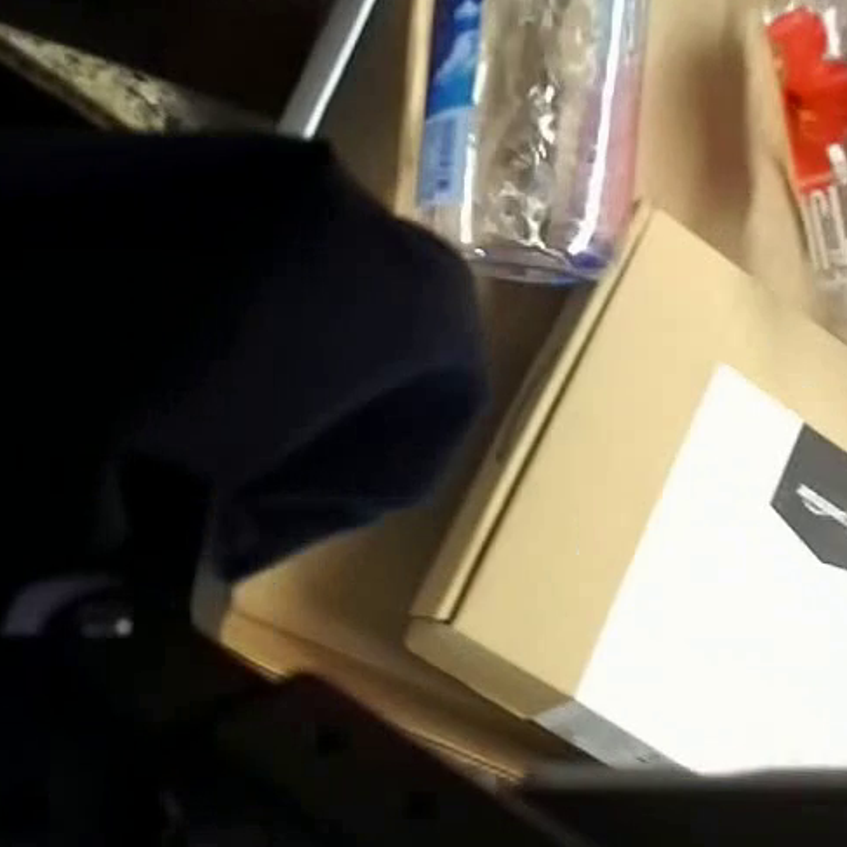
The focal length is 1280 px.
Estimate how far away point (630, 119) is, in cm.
40.5
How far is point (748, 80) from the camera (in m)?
0.468
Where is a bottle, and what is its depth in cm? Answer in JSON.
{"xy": [526, 188], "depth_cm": 39.0}
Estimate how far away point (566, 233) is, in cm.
39.2
